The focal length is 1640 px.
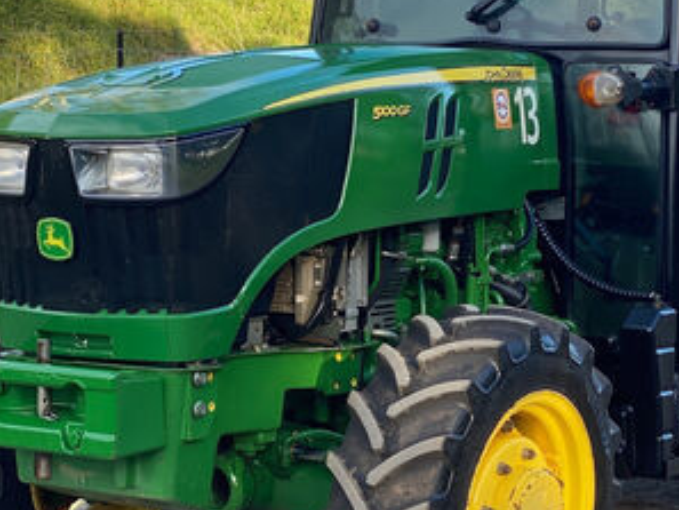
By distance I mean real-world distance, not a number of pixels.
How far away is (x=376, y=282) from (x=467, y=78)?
632 mm

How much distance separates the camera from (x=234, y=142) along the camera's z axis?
4.04 m

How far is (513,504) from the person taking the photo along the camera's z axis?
164 inches

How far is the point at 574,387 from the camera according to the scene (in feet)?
14.1

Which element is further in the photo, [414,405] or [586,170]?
[586,170]

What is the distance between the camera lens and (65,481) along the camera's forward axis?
4.25m

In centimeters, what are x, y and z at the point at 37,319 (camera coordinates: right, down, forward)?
(-77, 16, 423)

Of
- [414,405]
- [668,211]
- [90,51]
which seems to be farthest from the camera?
[90,51]

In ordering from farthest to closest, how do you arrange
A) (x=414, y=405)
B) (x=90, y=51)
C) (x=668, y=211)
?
(x=90, y=51) > (x=668, y=211) > (x=414, y=405)

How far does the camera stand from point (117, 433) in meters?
3.95

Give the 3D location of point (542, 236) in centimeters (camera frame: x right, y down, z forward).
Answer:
(62, -6, 496)

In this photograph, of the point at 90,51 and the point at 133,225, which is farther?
the point at 90,51

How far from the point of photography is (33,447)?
411cm

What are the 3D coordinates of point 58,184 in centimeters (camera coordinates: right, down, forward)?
(-70, -18, 414)

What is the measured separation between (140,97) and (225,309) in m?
0.58

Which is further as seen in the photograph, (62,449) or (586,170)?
(586,170)

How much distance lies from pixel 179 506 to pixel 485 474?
2.53ft

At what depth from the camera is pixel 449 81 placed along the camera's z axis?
4510 mm

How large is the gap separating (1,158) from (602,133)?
182cm

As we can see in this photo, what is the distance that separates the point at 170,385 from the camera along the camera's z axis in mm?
4051

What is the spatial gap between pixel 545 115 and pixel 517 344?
101 centimetres

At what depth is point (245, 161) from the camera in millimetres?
4073

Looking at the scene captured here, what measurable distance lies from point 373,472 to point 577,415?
0.70m
